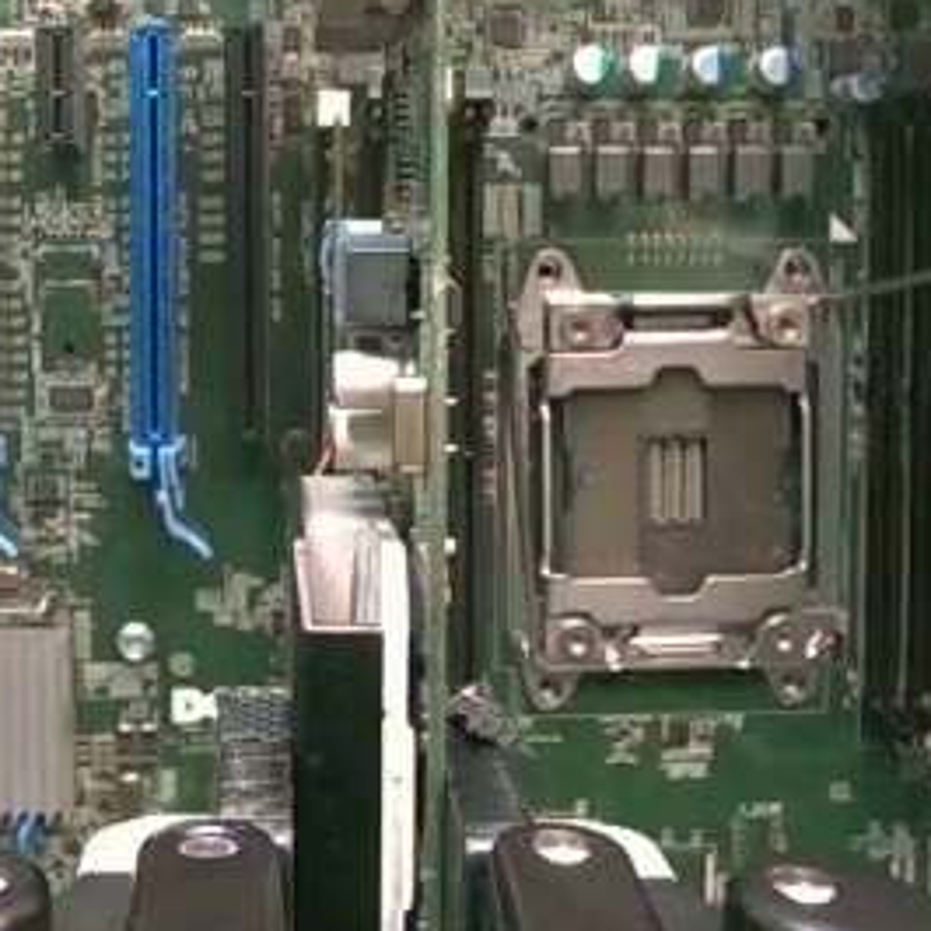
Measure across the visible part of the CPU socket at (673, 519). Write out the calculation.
Physical span ~ 8.4 cm
Endpoints: (670, 294), (675, 668)
Apparent span = sqrt((675 - 670)**2 + (668 - 294)**2) = 374 px
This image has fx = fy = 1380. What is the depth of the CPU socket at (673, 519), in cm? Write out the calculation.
Depth = focal length * physical span / apparent span = 1380 * 8.4 / 374 = 31.0 cm
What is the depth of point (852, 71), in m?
0.309
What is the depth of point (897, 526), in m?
0.311
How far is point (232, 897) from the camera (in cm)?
9.9
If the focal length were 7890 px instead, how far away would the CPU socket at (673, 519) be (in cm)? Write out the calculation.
Depth = focal length * physical span / apparent span = 7890 * 8.4 / 374 = 177.2 cm
